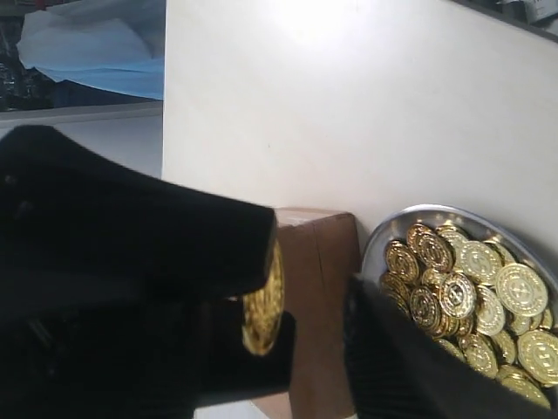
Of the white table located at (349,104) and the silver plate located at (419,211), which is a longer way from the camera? white table
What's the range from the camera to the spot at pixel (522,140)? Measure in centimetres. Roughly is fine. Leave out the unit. 27
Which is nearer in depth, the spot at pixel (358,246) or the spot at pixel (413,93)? spot at pixel (413,93)
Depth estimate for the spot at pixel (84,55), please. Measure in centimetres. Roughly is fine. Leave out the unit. 173
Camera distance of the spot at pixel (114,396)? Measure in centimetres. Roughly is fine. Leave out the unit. 6
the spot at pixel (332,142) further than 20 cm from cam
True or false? True
